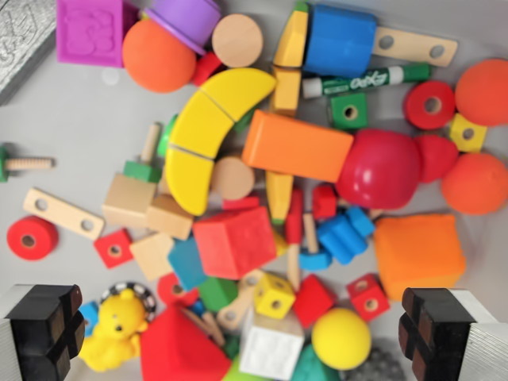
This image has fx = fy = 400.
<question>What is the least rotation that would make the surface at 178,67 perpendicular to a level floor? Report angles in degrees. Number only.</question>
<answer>50</answer>
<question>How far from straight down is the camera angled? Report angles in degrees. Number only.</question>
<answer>15</answer>
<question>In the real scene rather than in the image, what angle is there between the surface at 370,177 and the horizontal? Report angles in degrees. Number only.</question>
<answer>14</answer>
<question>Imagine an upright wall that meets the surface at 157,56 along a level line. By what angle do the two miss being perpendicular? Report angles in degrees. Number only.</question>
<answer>19</answer>
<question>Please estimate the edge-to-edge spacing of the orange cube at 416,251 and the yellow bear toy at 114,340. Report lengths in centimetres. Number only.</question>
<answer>25</answer>
